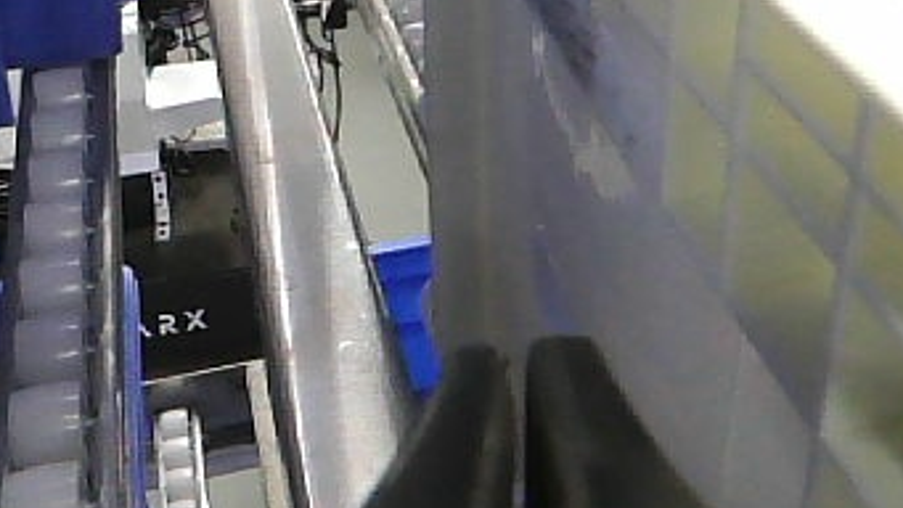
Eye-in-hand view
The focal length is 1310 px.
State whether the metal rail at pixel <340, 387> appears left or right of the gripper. left
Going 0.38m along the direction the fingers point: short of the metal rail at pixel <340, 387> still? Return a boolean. false
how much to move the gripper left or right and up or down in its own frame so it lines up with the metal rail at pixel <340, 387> left 0.047m / down 0.136m
